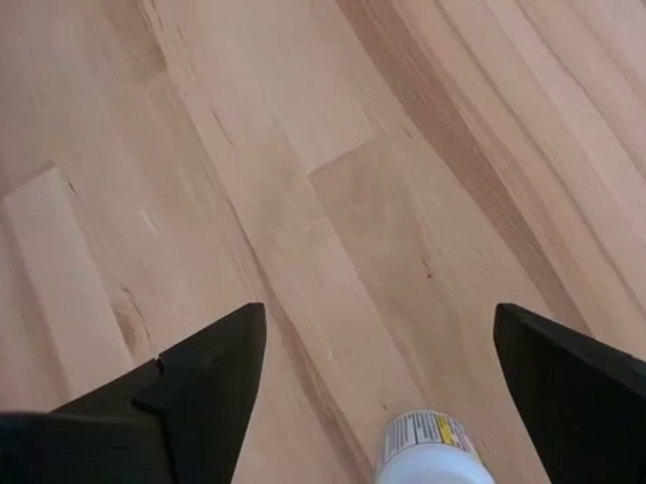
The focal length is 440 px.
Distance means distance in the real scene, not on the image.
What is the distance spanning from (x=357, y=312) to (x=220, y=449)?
0.163 meters

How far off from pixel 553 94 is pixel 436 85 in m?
0.064

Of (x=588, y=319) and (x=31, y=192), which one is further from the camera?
(x=31, y=192)

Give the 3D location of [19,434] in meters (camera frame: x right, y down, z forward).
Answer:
(-0.024, 0.016, 0.036)

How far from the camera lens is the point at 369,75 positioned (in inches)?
10.01

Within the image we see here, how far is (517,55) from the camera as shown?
24.1cm

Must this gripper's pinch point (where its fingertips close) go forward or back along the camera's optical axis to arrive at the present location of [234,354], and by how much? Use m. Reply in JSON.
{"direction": "back", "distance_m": 0.025}

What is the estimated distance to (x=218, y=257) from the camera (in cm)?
25.5

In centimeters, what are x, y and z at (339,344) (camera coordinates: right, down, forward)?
(0.9, 5.6, 23.7)

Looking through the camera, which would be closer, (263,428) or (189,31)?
(263,428)

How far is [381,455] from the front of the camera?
0.638ft

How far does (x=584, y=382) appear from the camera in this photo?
7.2cm

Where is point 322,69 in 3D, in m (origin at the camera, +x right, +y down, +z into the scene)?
(0.000, -0.103, 0.260)

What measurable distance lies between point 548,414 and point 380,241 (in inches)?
6.39

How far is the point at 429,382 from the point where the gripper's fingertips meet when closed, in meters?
0.136

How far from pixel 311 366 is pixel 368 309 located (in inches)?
1.71

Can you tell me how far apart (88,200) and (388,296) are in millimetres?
191

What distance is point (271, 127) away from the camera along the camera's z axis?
0.854ft

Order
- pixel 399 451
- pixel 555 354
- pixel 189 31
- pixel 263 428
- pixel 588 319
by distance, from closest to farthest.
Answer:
pixel 555 354, pixel 399 451, pixel 588 319, pixel 263 428, pixel 189 31

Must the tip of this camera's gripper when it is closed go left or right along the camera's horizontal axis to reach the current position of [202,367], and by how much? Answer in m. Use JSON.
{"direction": "left", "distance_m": 0.035}

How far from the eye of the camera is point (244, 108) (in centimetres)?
26.5

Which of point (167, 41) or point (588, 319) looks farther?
point (167, 41)

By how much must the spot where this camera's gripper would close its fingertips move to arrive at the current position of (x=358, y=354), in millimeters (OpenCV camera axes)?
(3, 41, 126)

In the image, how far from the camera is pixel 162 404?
6.0cm

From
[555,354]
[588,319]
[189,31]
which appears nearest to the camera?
[555,354]

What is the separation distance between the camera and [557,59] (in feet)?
0.777

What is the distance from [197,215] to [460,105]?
6.48 inches
